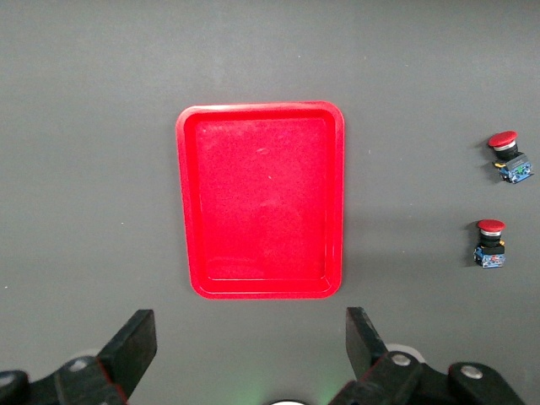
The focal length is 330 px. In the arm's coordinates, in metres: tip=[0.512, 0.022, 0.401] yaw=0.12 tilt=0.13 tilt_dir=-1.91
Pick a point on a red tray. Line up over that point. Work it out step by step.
Red tray: at (261, 164)
Where the gripper would land: (279, 194)
Gap right in the picture ≈ -0.029 m
Gap up in the picture ≈ 0.052 m
Picture right, in the arm's axes = (cos(yaw), sin(yaw)) = (cos(0.12), sin(0.12)) = (0.993, 0.120)
Picture up, in the arm's axes = (-sin(yaw), cos(yaw)) = (-0.120, 0.993)
Move = gap right · picture right + gap up · picture up = -0.029 · (0.993, 0.120) + 0.052 · (-0.120, 0.993) = (-0.035, 0.048) m
Target = tip + move = (0.512, 0.022) + (-0.035, 0.048) = (0.477, 0.070) m
Distance to move = √((-0.035)² + 0.048²) = 0.059 m
Lined up already (within 0.02 m)? 0.059 ≥ 0.02, so no
